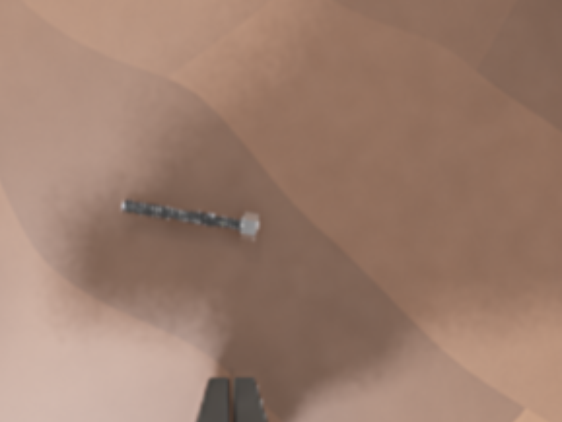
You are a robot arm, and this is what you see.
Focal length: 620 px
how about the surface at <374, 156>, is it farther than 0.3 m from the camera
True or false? false
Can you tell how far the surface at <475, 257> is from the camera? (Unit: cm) 12.8 cm
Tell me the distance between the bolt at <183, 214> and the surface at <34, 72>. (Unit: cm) 4.1 cm
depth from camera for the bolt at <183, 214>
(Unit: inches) 4.7 in
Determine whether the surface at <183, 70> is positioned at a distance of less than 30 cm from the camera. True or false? true
